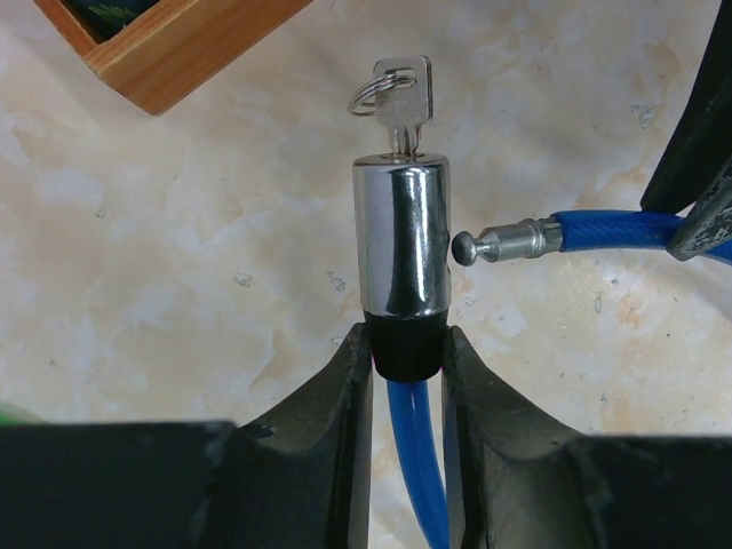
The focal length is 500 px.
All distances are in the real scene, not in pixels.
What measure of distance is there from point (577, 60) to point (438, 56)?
0.202 ft

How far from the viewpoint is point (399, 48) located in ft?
0.681

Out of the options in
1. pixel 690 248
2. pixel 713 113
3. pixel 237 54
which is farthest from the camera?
pixel 237 54

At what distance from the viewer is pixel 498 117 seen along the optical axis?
0.209m

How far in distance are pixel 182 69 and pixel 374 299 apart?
123mm

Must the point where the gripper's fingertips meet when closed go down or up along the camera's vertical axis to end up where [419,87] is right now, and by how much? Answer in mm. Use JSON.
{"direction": "up", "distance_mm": 67}

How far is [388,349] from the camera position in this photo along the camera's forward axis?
132 millimetres

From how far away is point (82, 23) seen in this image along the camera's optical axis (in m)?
0.162

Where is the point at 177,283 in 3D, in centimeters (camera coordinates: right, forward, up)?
(-7.7, 21.0, -0.4)

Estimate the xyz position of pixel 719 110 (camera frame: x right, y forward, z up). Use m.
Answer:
(0.093, 0.121, 0.043)

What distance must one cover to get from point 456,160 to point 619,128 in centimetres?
7.5

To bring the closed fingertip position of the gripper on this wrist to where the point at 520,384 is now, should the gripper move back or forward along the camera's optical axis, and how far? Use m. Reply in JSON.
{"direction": "forward", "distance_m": 0.065}

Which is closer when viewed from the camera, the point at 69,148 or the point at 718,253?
the point at 718,253

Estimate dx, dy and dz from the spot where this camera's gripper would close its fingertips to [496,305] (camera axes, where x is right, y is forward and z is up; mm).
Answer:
(44, 63, 6)

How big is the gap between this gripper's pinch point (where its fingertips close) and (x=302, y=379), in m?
0.079

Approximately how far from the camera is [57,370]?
21.1 cm

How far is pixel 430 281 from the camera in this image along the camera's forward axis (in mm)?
126

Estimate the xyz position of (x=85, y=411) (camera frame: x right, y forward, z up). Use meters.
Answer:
(-0.114, 0.211, -0.056)

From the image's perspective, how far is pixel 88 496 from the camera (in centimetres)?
3.3

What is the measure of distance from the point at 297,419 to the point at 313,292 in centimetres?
12.9

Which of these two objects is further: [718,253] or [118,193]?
[118,193]

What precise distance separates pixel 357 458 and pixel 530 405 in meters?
0.035

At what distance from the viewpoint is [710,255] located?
15.9 cm

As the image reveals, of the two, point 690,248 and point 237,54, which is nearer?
point 690,248

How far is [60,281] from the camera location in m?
0.210

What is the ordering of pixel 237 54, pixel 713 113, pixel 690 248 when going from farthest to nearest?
pixel 237 54, pixel 690 248, pixel 713 113

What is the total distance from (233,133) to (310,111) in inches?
1.28
